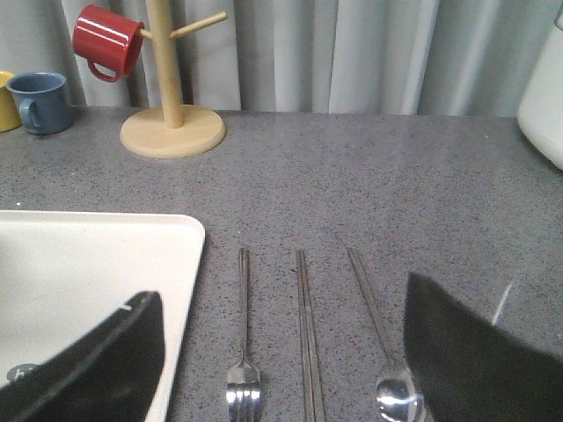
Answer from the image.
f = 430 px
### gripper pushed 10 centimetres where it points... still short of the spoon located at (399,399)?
Yes.

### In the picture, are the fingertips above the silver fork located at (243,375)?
Yes.

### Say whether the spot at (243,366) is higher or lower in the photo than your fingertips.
Lower.

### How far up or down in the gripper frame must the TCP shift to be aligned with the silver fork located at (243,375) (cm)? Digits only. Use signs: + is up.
-17.1

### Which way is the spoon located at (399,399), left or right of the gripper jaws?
right

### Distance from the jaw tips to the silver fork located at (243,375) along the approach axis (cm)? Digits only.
16.7

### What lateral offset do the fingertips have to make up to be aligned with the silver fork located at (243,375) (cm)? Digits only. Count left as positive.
3.1

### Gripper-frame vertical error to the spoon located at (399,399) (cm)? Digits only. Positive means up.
-18.1

